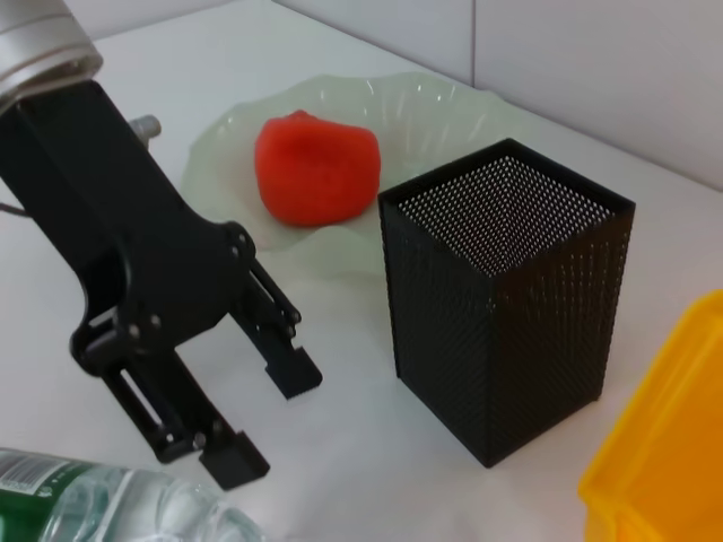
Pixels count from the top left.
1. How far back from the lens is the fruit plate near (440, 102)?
501 millimetres
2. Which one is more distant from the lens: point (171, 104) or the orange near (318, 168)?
point (171, 104)
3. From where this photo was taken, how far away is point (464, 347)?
269 millimetres
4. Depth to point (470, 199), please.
309 millimetres
